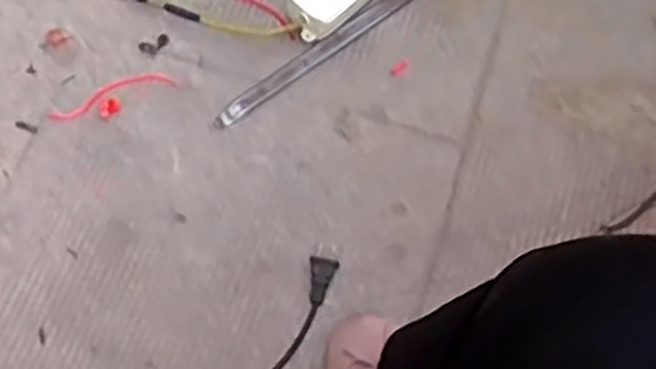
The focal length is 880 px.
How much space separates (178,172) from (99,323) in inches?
6.42

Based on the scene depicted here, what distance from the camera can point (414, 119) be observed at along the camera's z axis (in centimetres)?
87.8

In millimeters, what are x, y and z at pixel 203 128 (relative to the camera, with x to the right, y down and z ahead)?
(-121, -55, 847)

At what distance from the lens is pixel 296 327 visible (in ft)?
2.533

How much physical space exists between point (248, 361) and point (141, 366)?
0.301 feet

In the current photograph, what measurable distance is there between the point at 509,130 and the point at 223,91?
0.279m

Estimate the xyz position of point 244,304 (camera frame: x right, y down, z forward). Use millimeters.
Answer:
(-75, 106, 776)

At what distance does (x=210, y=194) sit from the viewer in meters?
0.819

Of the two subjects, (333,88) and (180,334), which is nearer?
(180,334)

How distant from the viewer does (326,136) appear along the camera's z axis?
2.815ft

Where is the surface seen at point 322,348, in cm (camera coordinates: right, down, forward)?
(-0.6, 14.2, 76.6)

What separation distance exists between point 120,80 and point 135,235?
166 millimetres

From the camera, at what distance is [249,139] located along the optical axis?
0.848 m

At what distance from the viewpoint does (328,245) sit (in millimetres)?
802

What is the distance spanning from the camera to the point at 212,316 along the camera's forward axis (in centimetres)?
76.6

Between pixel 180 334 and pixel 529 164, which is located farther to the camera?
pixel 529 164

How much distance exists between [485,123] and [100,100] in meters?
0.375

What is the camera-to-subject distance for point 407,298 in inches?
31.31

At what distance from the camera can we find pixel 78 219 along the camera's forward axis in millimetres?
793

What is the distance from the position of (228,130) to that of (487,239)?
10.31 inches
